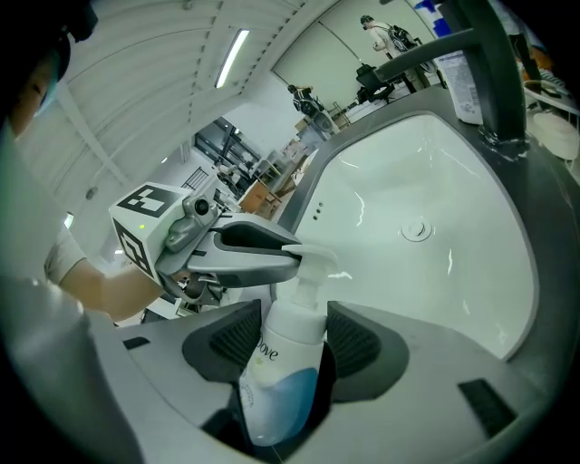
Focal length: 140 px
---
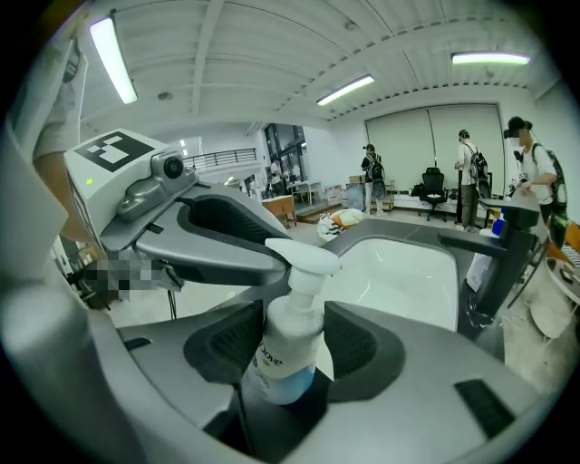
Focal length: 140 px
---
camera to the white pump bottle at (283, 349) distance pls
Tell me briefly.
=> Close to 8.1 cm.
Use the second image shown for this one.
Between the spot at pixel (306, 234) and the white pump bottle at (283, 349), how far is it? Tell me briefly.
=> I get 275.1 cm.
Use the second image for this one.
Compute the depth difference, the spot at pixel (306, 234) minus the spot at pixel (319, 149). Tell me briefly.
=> About -168.8 cm.
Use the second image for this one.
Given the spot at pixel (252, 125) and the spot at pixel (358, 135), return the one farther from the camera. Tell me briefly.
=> I think the spot at pixel (252, 125).
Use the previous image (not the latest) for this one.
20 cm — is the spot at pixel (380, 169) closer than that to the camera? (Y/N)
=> N
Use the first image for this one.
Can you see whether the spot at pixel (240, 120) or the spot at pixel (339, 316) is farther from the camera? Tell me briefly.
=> The spot at pixel (240, 120) is the more distant one.
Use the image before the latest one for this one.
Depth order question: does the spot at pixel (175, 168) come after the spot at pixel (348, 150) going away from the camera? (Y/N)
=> Y
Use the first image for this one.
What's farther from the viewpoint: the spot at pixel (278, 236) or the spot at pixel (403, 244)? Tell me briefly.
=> I think the spot at pixel (403, 244).
